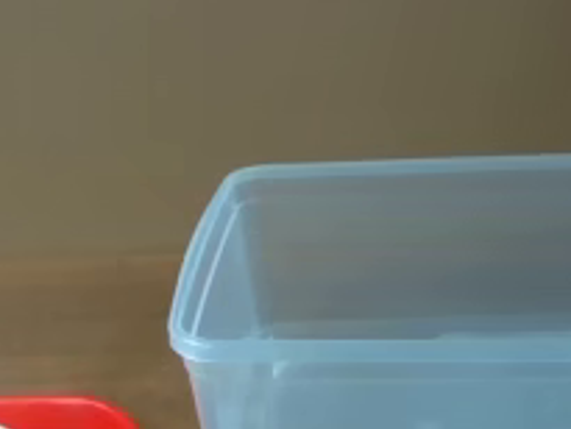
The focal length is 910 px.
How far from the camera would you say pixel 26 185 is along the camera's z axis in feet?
2.033

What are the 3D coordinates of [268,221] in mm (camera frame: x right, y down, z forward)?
(-9, 4, 472)

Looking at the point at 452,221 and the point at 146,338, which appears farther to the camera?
the point at 146,338

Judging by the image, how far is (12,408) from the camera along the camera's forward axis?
1.430 ft

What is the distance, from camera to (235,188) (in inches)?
17.85

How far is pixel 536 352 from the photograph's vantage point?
0.972 feet

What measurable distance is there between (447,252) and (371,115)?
149 millimetres

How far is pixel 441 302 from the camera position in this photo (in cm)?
49.4

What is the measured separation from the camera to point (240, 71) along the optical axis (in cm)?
58.6

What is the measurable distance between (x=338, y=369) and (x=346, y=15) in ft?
1.056

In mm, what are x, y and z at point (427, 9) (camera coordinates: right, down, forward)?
(87, -126, 569)

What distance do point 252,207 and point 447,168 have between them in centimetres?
10.0

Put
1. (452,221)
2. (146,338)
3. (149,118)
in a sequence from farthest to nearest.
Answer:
(149,118) → (146,338) → (452,221)

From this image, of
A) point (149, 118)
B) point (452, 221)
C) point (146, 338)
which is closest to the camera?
point (452, 221)

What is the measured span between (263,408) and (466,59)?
1.100 feet

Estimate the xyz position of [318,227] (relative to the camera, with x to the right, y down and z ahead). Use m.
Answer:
(0.017, 0.007, 0.474)

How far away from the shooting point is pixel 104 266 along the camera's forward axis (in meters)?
0.621

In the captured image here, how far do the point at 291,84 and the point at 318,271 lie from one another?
0.153 meters

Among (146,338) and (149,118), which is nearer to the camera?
(146,338)

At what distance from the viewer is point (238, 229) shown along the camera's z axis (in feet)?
1.436

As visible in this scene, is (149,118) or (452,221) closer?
(452,221)

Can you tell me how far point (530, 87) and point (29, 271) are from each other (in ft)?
1.167

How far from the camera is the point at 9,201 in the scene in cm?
62.5
